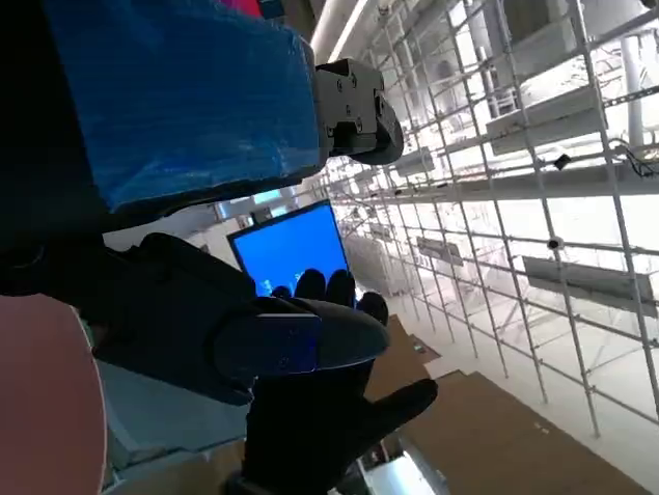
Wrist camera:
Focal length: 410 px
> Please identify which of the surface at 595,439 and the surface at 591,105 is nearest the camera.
the surface at 591,105
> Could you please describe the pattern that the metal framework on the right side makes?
A grid of crossing bars
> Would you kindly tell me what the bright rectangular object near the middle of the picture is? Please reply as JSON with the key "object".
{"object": "screen"}
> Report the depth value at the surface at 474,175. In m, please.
about 3.43 m
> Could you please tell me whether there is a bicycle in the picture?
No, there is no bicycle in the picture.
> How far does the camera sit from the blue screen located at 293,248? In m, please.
about 1.35 m
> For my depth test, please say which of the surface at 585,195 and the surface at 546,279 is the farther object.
the surface at 546,279
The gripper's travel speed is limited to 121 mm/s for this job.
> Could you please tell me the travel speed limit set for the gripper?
The gripper's travel speed limit is 121 mm/s.
